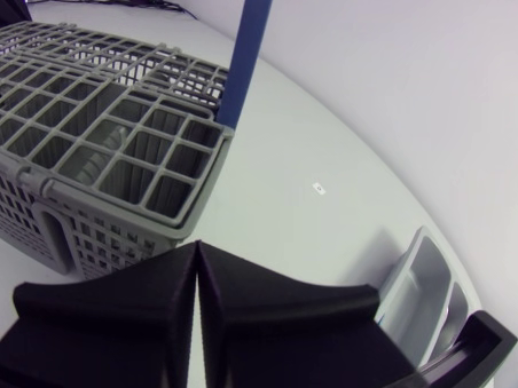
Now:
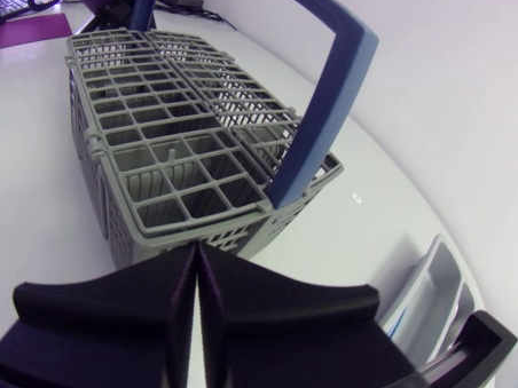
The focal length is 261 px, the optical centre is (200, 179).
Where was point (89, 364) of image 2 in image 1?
on the gripper
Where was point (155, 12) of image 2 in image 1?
[112, 6]
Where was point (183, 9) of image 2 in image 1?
[143, 2]
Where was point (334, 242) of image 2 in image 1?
[284, 242]
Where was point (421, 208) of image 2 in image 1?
[401, 197]
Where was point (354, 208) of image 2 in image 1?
[315, 201]
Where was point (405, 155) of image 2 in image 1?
[380, 138]
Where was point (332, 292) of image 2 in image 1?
on the gripper
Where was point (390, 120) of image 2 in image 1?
[361, 101]
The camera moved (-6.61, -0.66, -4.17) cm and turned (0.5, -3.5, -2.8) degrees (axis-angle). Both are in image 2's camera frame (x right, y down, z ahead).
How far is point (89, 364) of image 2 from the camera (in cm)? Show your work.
In image 1: it moves with the camera, so can't triangulate
Depth ≈ 3.0 cm
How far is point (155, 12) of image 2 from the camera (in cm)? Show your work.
In image 1: (112, 6)
Lens distortion: too large to triangulate
Depth ≈ 75.1 cm
